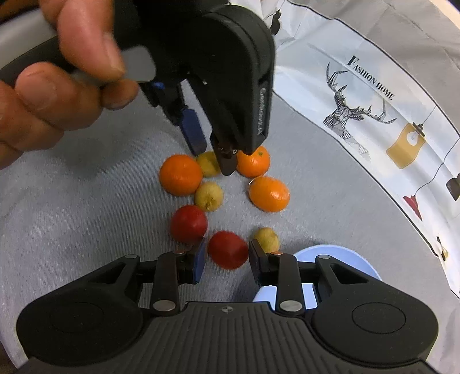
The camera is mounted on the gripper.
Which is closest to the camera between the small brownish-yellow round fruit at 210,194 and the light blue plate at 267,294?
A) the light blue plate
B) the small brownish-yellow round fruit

A

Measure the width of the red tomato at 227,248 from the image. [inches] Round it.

1 in.

